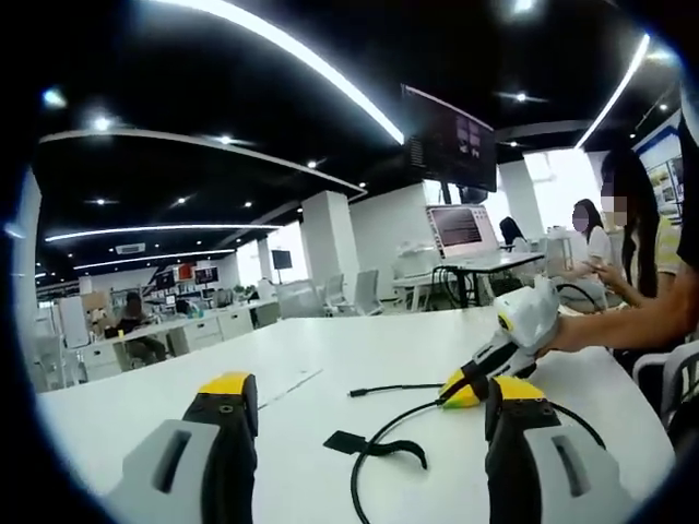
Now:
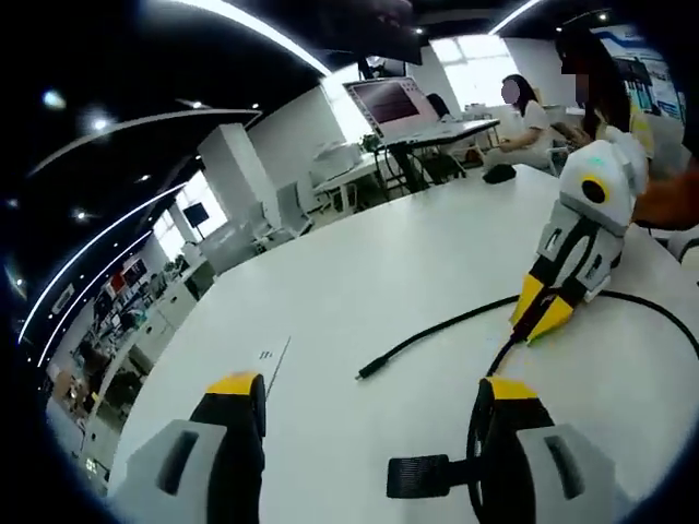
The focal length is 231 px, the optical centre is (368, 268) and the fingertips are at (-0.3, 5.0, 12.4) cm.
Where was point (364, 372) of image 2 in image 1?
[352, 393]
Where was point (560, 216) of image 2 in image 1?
[497, 338]
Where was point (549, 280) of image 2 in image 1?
[470, 375]
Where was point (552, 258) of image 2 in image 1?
[478, 362]
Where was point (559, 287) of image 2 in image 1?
[474, 381]
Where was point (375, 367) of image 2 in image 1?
[359, 393]
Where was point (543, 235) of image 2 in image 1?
[481, 348]
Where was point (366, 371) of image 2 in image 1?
[354, 393]
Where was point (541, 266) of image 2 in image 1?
[469, 366]
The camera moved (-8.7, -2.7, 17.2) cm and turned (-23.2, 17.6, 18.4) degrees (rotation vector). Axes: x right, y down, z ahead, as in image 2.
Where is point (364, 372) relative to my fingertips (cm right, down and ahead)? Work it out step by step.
Same point in image 1: (352, 393)
Lens distortion: too large to triangulate
Depth by eye ≈ 20.6 cm
Right of the camera ≈ -0.4 cm
Down from the camera ≈ 10.0 cm
Offset = (right, down, depth) − fingertips = (-0.4, 10.0, 20.6) − (-0.3, 5.0, 12.4) = (-0.1, 5.0, 8.2) cm
Would closing now pinch that exact spot? no
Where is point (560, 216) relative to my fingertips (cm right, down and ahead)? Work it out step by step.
Same point in image 1: (497, 338)
Lens distortion: too large to triangulate
Depth by eye ≈ 15.5 cm
Right of the camera ≈ 18.0 cm
Down from the camera ≈ -4.8 cm
Offset = (right, down, depth) − fingertips = (18.0, -4.8, 15.5) − (-0.3, 5.0, 12.4) = (18.3, -9.8, 3.1) cm
Would closing now pinch that exact spot? no
